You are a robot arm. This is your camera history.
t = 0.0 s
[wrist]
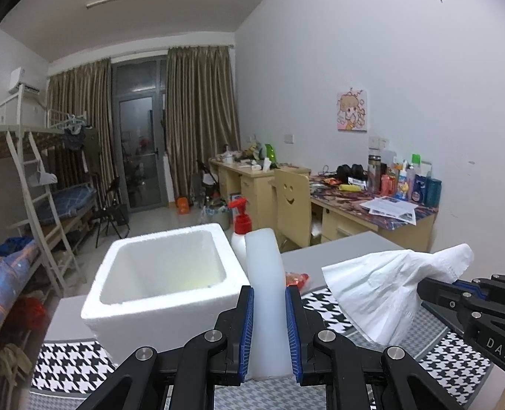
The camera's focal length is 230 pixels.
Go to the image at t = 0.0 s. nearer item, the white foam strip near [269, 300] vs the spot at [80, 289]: the white foam strip near [269, 300]
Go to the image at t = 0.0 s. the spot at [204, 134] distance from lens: 357 centimeters
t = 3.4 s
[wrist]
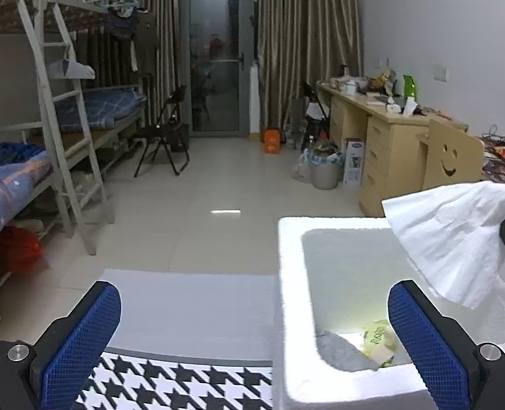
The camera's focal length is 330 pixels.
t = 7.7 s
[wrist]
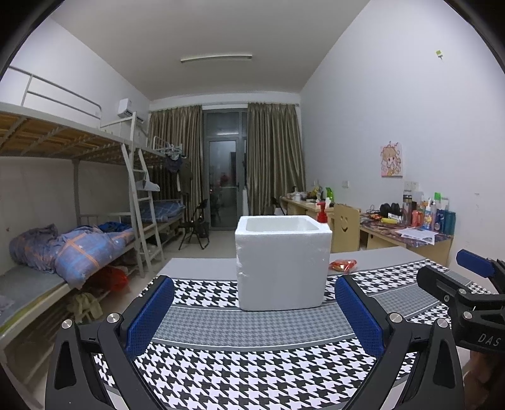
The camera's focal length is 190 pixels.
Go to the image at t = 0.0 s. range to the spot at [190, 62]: 315 centimeters
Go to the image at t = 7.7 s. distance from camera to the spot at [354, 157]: 200 centimeters
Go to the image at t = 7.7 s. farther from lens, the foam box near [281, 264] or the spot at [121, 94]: the spot at [121, 94]
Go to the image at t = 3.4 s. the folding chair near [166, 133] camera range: 288 centimeters
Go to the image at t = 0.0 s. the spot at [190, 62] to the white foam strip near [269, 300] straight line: 403 centimeters
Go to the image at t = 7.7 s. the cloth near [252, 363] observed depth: 22 centimeters
